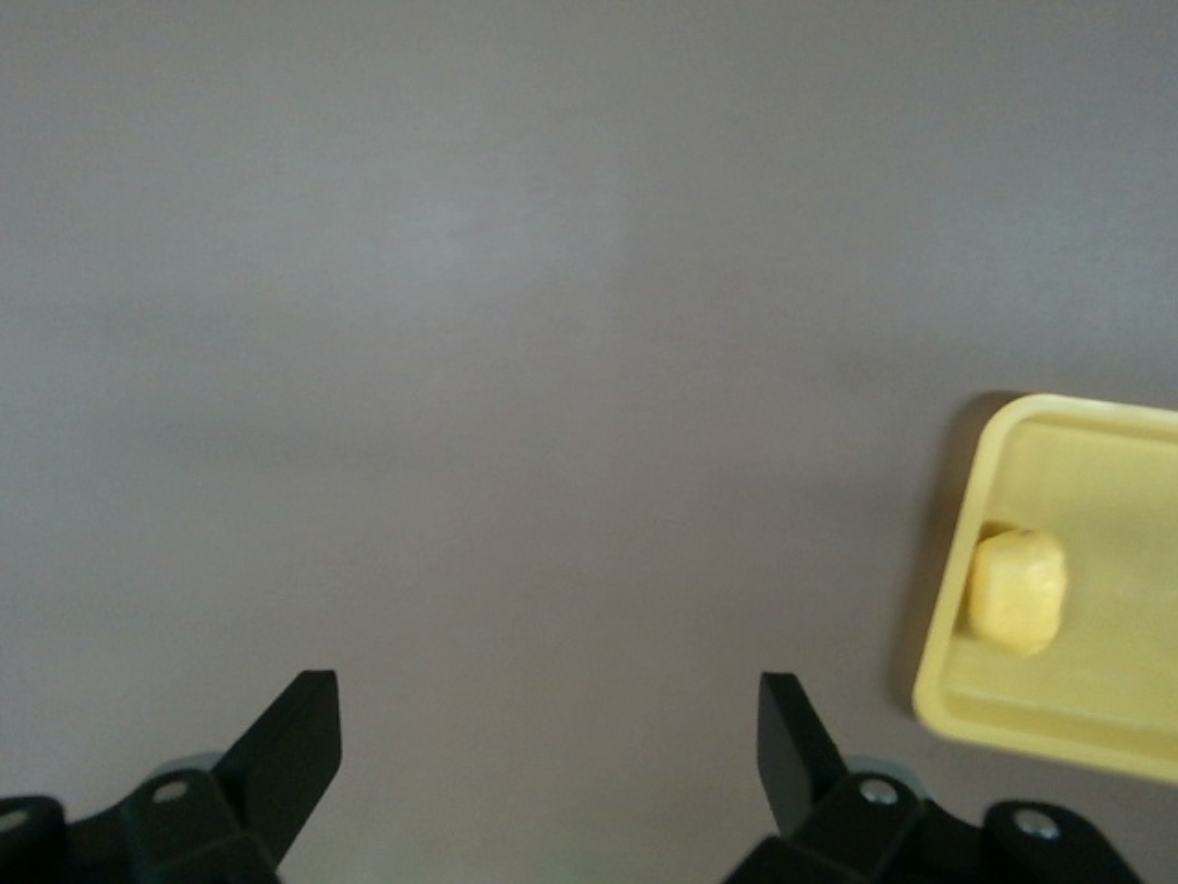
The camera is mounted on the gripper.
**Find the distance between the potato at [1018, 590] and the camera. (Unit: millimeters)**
471 mm

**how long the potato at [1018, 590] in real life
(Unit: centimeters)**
8.3 cm

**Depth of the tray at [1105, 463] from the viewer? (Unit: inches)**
19.0 in

